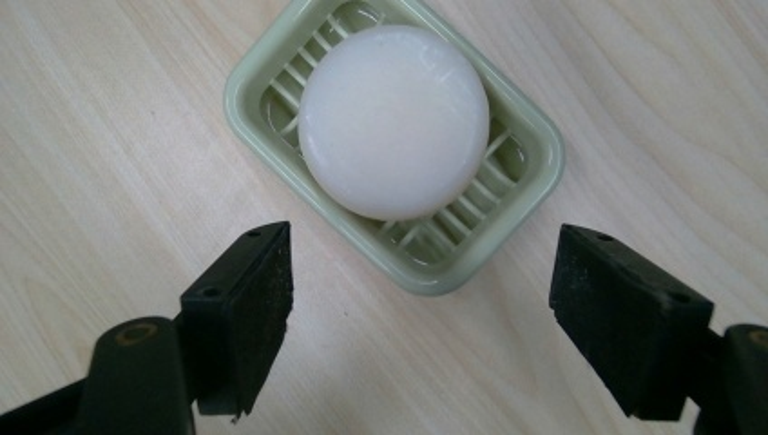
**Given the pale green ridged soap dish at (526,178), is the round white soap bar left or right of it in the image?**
left

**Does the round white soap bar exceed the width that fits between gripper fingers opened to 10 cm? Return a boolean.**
false

